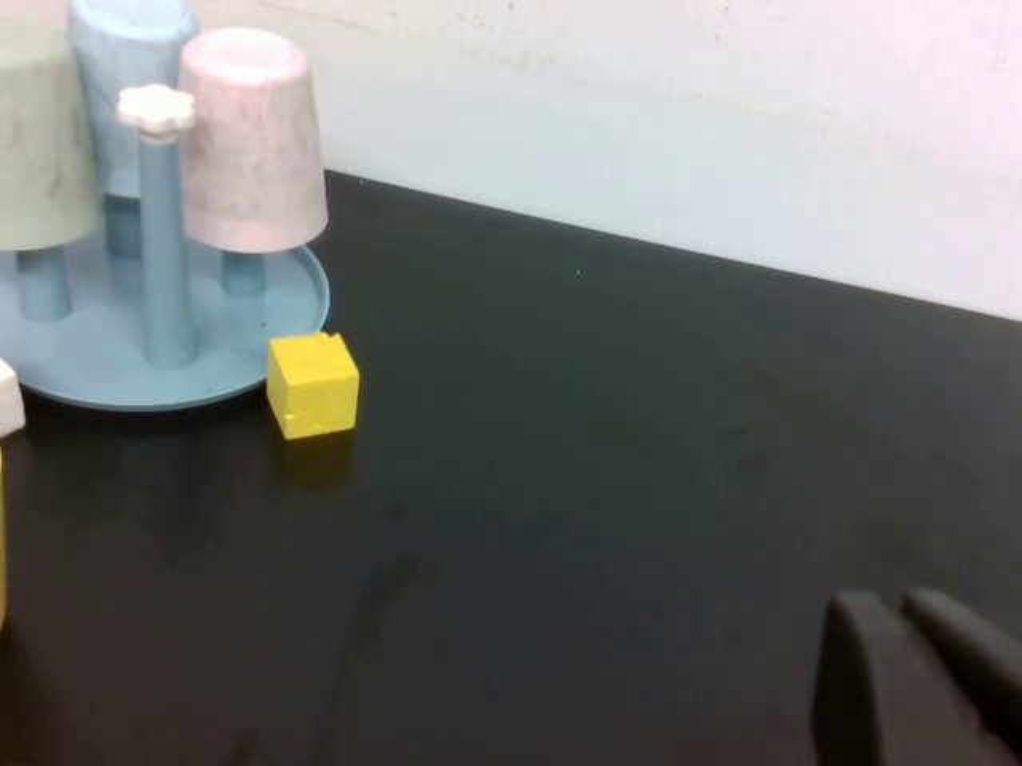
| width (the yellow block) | 4 cm |
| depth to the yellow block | 42 cm |
